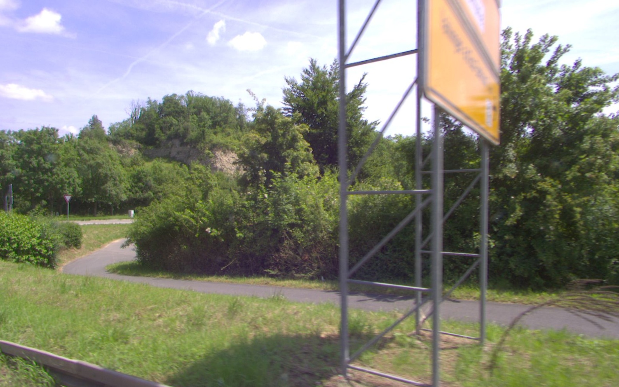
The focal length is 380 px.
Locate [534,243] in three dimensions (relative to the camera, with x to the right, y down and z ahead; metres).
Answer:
(5.33, 1.15, 9.36)

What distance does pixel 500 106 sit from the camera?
4.81m

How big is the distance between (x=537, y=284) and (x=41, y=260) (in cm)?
1678

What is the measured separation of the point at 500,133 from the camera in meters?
4.86

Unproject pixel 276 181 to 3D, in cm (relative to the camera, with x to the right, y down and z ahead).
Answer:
(-137, -45, 1533)

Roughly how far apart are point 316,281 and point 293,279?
138cm

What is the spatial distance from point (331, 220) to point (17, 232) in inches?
441

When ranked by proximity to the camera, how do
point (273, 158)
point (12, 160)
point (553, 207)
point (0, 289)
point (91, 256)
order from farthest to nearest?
point (12, 160) > point (91, 256) > point (273, 158) > point (553, 207) > point (0, 289)

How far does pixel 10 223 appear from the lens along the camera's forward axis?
1306 cm

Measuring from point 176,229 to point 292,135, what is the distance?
22.6 feet

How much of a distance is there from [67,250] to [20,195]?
43.6 metres

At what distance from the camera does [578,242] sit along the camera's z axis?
383 inches

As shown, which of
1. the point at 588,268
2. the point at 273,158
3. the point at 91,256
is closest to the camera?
the point at 588,268

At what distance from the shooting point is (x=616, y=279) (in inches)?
343

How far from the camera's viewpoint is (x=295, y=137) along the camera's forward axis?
53.6 ft

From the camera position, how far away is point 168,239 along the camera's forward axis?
1839cm

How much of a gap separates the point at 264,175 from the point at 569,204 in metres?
10.2

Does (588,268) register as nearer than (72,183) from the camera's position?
Yes

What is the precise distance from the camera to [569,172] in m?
9.26

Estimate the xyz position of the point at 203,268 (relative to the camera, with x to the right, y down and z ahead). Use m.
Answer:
(-4.63, 3.12, 16.18)

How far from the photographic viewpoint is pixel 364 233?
12068 mm

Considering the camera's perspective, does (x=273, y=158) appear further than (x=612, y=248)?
Yes

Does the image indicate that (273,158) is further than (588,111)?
Yes
